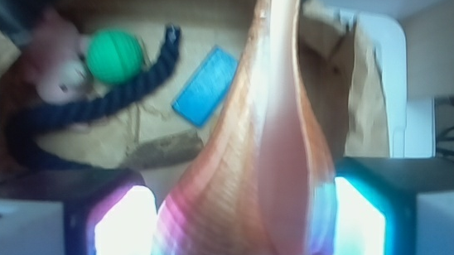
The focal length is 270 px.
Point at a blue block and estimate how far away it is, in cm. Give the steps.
Location: (207, 98)
Edge pixels: (184, 119), (231, 55)
Span in pixels = √((231 − 184)² + (119 − 55)²) = 79 px
Physical span ≈ 6.3 cm
Distance = focal length × physical span / span in pixels = 270 × 6.3 / 79 = 21.5 cm
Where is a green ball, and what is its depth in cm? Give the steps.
Location: (114, 57)
Edge pixels: (86, 63), (143, 49)
Span in pixels = √((143 − 86)² + (63 − 49)²) = 59 px
Physical span ≈ 3.9 cm
Distance = focal length × physical span / span in pixels = 270 × 3.9 / 59 = 17.8 cm
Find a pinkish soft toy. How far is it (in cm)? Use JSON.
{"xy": [58, 57], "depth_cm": 17.3}
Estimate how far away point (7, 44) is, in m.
0.117
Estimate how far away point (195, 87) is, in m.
0.215
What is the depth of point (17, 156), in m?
0.183
